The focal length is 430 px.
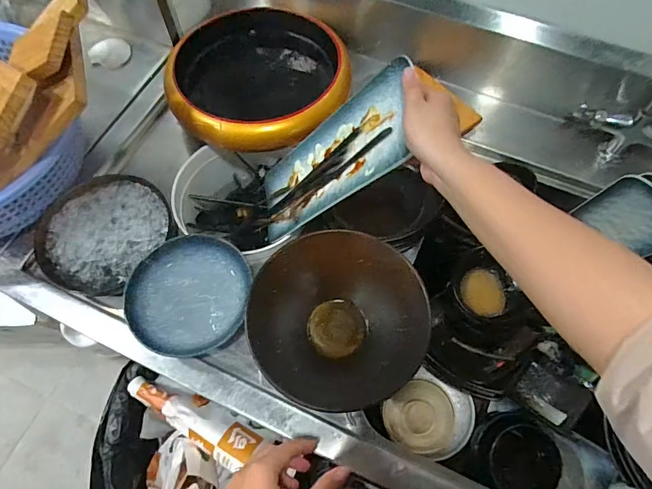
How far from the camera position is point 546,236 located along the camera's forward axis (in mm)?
348

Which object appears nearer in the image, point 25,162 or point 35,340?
point 25,162

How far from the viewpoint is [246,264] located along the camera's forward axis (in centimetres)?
62.1

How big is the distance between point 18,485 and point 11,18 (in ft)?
4.066

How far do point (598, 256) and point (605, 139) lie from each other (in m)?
0.513

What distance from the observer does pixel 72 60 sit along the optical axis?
576 mm

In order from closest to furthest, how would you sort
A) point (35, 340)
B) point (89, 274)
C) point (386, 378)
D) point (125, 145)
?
1. point (386, 378)
2. point (89, 274)
3. point (125, 145)
4. point (35, 340)

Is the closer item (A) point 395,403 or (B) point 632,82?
(A) point 395,403

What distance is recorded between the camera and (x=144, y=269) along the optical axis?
0.619 meters

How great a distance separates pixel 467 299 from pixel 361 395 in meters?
0.211

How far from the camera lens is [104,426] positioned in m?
0.891

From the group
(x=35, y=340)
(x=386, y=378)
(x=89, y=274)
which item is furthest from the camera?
(x=35, y=340)

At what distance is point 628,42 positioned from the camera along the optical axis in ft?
2.318

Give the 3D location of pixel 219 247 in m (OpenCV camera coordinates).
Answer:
(-0.157, 0.004, 0.639)

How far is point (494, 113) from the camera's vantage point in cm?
86.2

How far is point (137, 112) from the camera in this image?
81.1 cm

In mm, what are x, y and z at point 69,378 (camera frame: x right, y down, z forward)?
(-796, 415, 1346)

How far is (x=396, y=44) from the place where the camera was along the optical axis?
80.8 cm

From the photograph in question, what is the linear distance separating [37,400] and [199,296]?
1.082 metres

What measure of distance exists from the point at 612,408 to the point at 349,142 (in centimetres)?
40.7

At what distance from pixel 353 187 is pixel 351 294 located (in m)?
0.146

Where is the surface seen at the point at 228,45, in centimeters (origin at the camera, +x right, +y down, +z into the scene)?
(-17.7, -36.2, 78.6)
